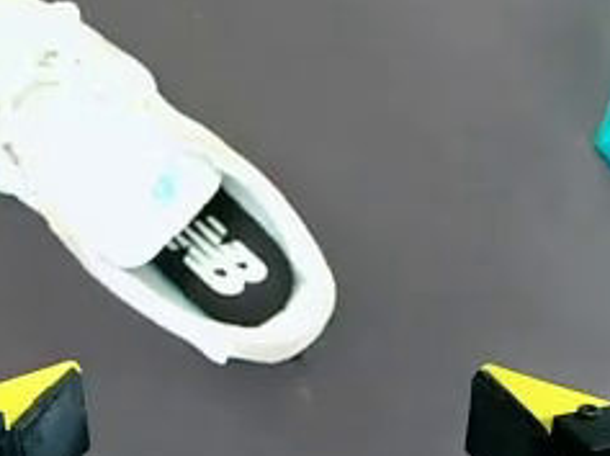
I'm curious how wide the tongue near x=109, y=176 is. Measure in cm. Leave out the unit.
Answer:
6.1
In this picture, how far from the camera is the shoe near x=47, y=109? Measure in cm. Leave out the unit.
Answer:
23.9
Which of these is closer to the viewer: the tongue near x=109, y=176 or the black insole near x=225, y=264?
Answer:
tongue
Straight-line distance, the tongue near x=109, y=176 to the shoe near x=47, y=109? Measure in cm. Leave out the unit.
Answer:
4.8
